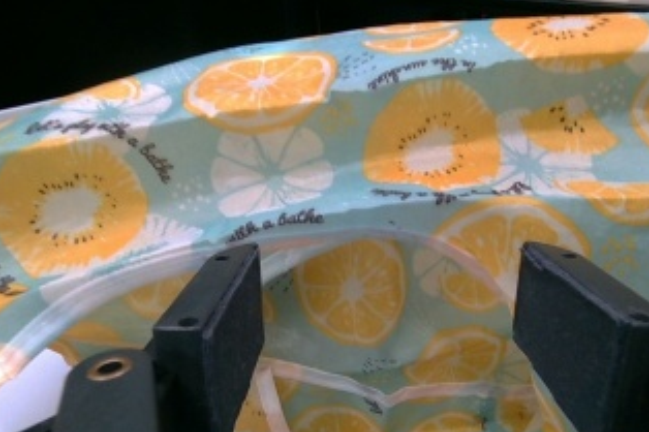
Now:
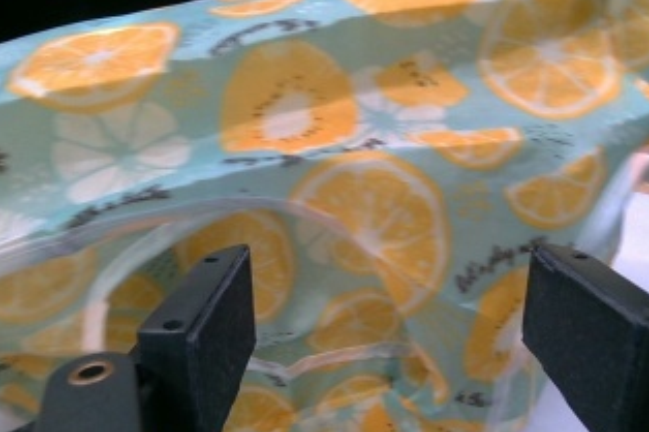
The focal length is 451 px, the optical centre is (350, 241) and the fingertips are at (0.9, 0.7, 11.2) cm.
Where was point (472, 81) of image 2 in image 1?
[622, 131]
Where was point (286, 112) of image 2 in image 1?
[430, 147]
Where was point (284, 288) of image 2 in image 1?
[394, 316]
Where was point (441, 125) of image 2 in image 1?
[587, 173]
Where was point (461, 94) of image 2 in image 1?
[610, 143]
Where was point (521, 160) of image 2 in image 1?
out of view
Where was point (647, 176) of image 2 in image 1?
out of view
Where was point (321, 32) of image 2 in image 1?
[476, 72]
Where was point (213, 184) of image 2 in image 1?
[365, 214]
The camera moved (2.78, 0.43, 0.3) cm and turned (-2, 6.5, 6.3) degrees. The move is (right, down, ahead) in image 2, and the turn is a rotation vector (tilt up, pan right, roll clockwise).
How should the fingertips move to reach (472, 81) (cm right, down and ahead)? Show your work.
In image 1: (622, 131)
Lens distortion: small
Without the rotation = (622, 131) rotated by (2, -6.5, -6.3) degrees = (545, 96)
Parallax in x = 545 - 472 = 73 px
Pixels from centre = 545 - 350 = 195 px
Depth = (focal length * move right - pixels from centre * move ahead) / parallax = (451 * 2.78 - 195 * 0.3) / 73 = (1253.78 - 58.5) / 73 = 1195.28 / 73 = 16.4 cm
Right of the camera = (x - centre x) * depth / focal length = (472 - 350) * 16.4 / 451 = 4.4 cm
Down from the camera = (y - centre y) * depth / focal length = (81 - 241) * 16.4 / 451 = -5.8 cm
Offset = (right, down, depth) - fingertips = (4.4, -5.8, 16.4) - (0.9, 0.7, 11.2) = (3.5, -6.5, 5.2) cm
Between the fingers? no
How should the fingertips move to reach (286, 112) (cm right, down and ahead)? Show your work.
In image 1: (430, 147)
Lens distortion: small
Without the rotation = (430, 147) rotated by (2, -6.5, -6.3) degrees = (367, 126)
Parallax in x = 367 - 286 = 81 px
Pixels from centre = 367 - 350 = 17 px
Depth = (focal length * move right - pixels from centre * move ahead) / parallax = (451 * 2.78 - 17 * 0.3) / 81 = (1253.78 - 5.1) / 81 = 1248.68 / 81 = 15.4 cm
Right of the camera = (x - centre x) * depth / focal length = (286 - 350) * 15.4 / 451 = -2.2 cm
Down from the camera = (y - centre y) * depth / focal length = (112 - 241) * 15.4 / 451 = -4.4 cm
Offset = (right, down, depth) - fingertips = (-2.2, -4.4, 15.4) - (0.9, 0.7, 11.2) = (-3.1, -5.1, 4.2) cm
Between the fingers? no
